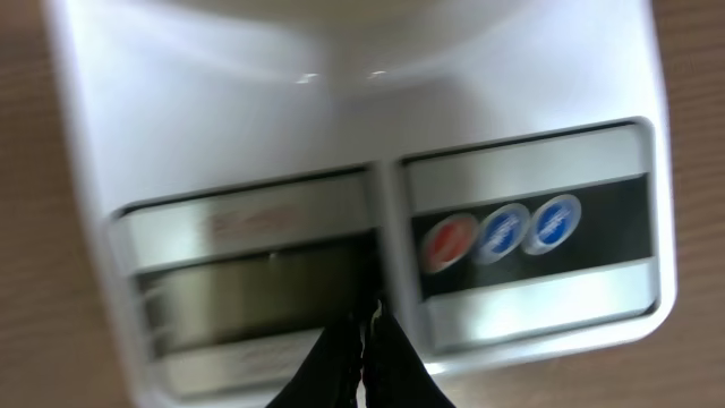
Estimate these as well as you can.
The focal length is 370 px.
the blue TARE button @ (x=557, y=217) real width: 11 mm
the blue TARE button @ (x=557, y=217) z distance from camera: 98 mm
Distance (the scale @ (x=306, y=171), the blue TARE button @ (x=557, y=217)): 68 mm
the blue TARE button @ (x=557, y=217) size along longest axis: 20 mm
